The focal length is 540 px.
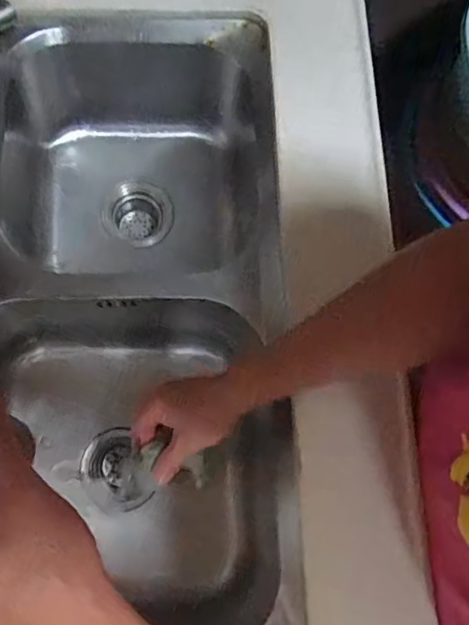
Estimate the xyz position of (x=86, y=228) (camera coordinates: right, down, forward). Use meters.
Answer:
(-0.253, -0.141, 0.891)

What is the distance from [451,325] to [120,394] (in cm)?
47.6

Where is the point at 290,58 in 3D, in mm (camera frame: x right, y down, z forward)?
(67, -316, 697)

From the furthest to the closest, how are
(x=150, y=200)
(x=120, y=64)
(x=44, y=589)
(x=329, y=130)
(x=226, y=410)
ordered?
(x=150, y=200), (x=120, y=64), (x=329, y=130), (x=226, y=410), (x=44, y=589)

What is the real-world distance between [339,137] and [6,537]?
1.924ft

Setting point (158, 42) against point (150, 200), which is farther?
point (150, 200)

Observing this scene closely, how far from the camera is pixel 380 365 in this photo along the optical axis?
49.0 cm

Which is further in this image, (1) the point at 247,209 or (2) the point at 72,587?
(1) the point at 247,209

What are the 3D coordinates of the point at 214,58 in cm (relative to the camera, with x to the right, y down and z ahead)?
(-3.0, -34.1, 73.9)

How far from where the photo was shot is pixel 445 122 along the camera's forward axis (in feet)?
2.380

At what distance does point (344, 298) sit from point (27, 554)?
340mm

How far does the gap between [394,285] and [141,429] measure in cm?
28.6

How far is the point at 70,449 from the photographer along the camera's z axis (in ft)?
2.457

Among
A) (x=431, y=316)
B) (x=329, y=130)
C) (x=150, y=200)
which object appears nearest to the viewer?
(x=431, y=316)

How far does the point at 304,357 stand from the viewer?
0.502m

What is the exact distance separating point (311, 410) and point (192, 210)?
1.358ft

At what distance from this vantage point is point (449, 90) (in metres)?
0.686

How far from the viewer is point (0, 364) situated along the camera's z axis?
72.0cm

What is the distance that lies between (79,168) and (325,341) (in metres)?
0.547

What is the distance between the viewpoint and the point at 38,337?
737 mm

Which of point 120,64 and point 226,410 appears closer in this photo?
point 226,410

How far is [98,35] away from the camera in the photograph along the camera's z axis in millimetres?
712

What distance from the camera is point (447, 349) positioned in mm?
468
